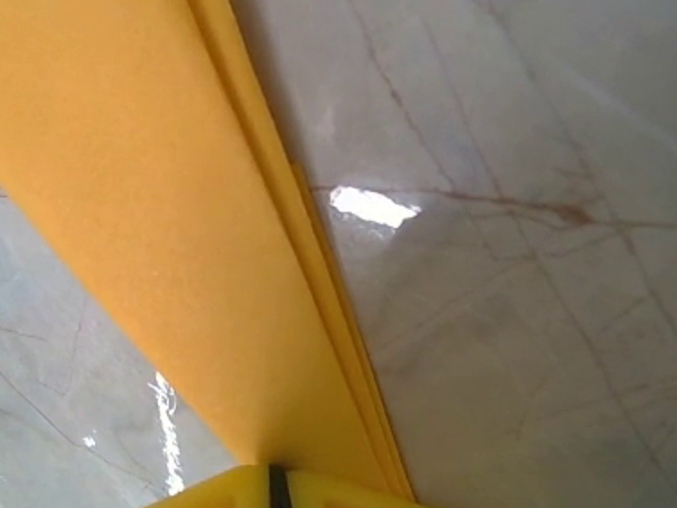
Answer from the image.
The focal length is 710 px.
[request] Farther one, the spot at (182, 331) or the spot at (552, 361)?
[reply] spot at (182, 331)
[request] Farther one, the spot at (203, 139) or the spot at (24, 359)?
[reply] spot at (24, 359)
[request] Estimate depth: the spot at (539, 401). [cm] Leave out the unit.
[reply] 6.5
[request] How far off is the spot at (123, 207) from whoever took this picture, in cm? Leave out the unit.
[reply] 8.2
[request] What is the depth value of the spot at (381, 327), in cm? Leave out the unit.
[reply] 7.2
[request] How far from the spot at (24, 359) is the spot at (203, 139), in cm? Leave out the unit.
[reply] 7.6
